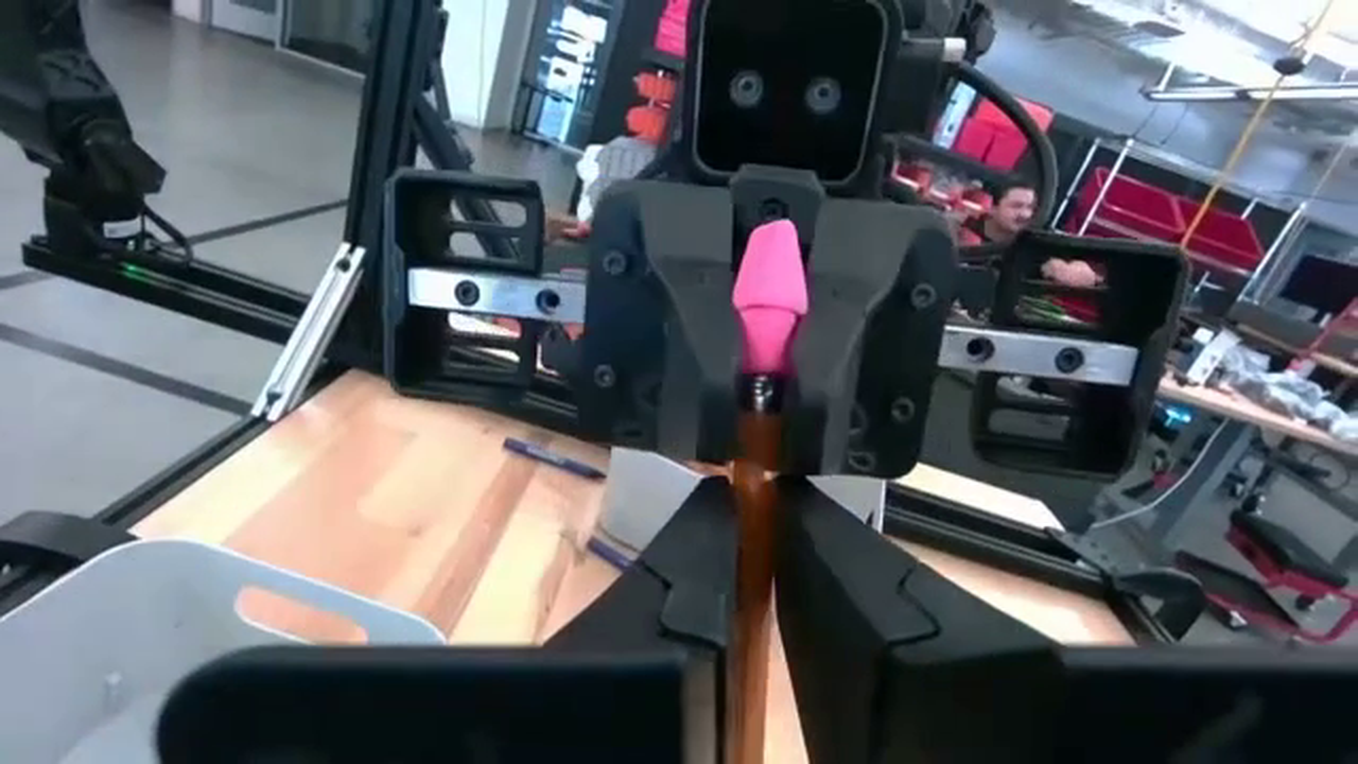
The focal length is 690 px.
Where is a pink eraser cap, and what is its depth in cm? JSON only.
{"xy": [771, 279], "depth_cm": 11.5}
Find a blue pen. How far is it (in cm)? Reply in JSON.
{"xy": [520, 446], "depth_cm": 55.5}
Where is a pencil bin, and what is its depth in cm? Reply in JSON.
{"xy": [134, 618], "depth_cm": 27.2}
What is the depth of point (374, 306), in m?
0.577
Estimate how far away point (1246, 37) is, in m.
3.793
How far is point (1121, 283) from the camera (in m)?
0.158
